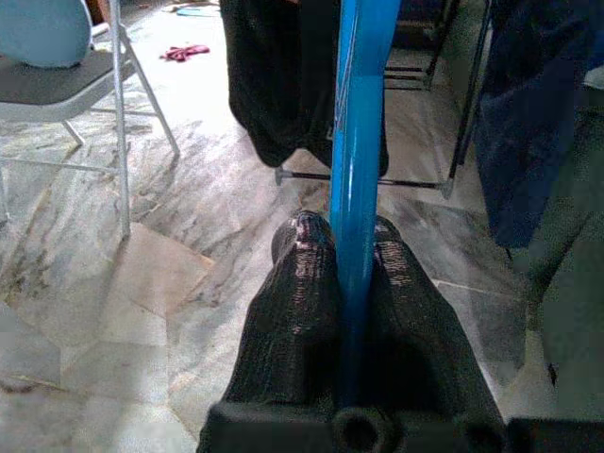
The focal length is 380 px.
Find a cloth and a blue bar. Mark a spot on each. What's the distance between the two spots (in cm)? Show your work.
Cloth: at (544, 40), depth ≈ 49.3 cm
Blue bar: at (368, 23), depth ≈ 6.0 cm
Difference across the image ≈ 36.7 cm
Depth difference = 49.3 - 6.0 = 43.3 cm
Total distance = √(difference across the image² + depth difference²) = √(36.7² + 43.3²) = 56.8 cm
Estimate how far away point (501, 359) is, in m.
0.810
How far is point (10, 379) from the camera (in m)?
0.795
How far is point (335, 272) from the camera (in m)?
0.066
